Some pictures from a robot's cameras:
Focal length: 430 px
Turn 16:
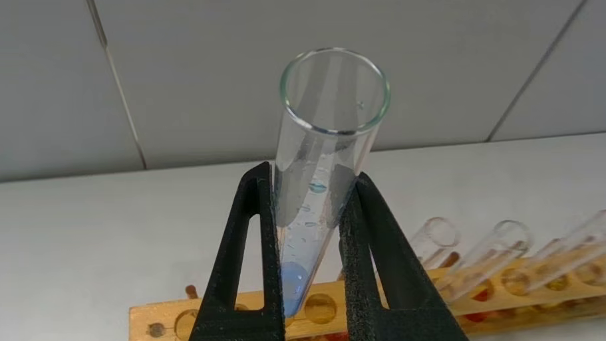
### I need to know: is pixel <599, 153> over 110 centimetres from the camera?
no

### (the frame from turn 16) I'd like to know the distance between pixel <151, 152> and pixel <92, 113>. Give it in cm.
My estimate is 7.6 centimetres.

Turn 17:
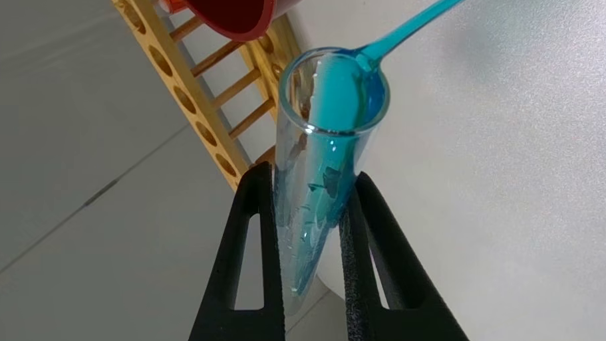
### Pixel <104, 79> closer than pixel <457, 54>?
no

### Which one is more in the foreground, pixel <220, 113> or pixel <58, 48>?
Pixel <58, 48>.

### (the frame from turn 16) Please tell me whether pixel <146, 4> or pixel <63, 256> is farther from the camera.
The more distant is pixel <63, 256>.

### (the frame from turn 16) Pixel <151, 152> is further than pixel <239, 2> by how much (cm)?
I'd say 11.4 centimetres.

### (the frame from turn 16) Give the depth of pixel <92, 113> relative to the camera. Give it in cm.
Looks like 40.0 centimetres.

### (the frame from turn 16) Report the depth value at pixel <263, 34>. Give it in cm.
36.8 centimetres from the camera.

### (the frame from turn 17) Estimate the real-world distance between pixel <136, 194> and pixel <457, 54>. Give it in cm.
41.3 centimetres

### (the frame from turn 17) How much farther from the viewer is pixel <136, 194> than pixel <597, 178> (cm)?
I'd say 30.7 centimetres.

